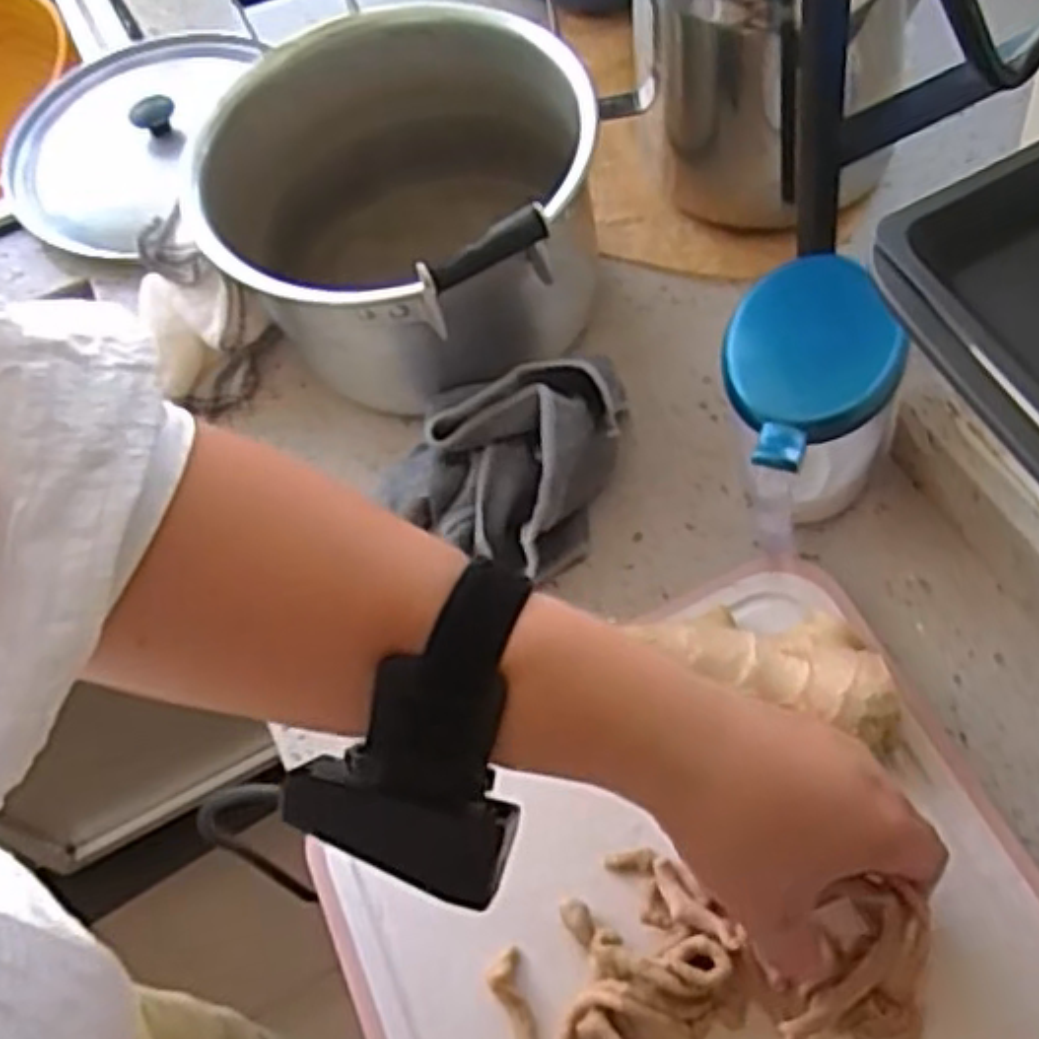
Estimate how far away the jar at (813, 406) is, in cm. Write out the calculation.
Opposite edges: (813, 255), (813, 525)
Physical size ≈ 12.1 cm
Size in pixels = 525 - 255 = 270 px
Focal length ≈ 1120 px
Distance from the camera = focal length · physical size / size in pixels = 1120 · 12.1 / 270 = 50.2 cm
